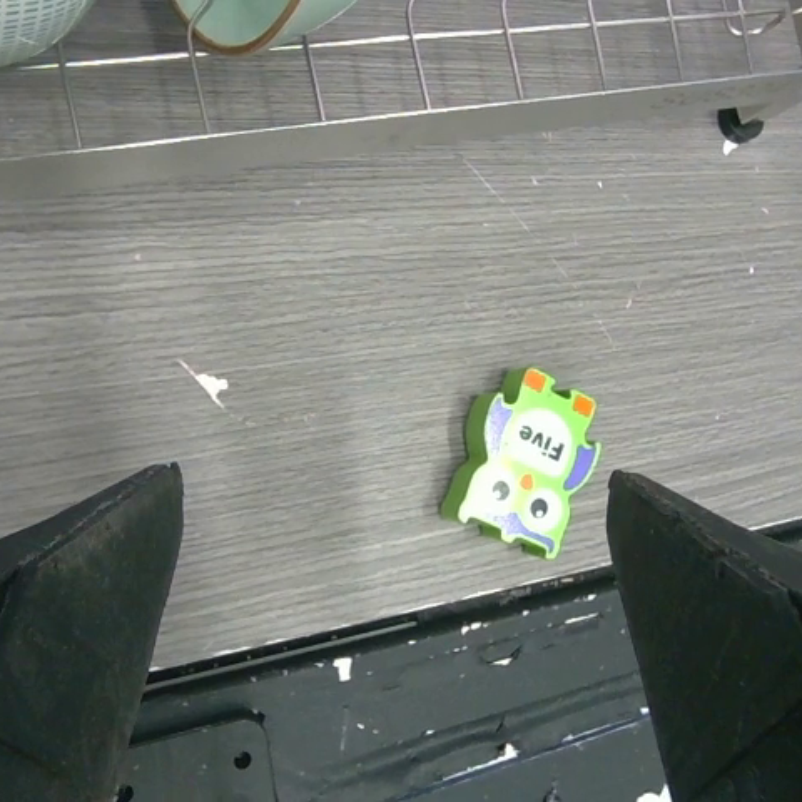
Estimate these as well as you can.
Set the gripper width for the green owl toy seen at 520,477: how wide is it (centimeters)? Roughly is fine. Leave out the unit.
5
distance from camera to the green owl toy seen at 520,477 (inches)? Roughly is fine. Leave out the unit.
11
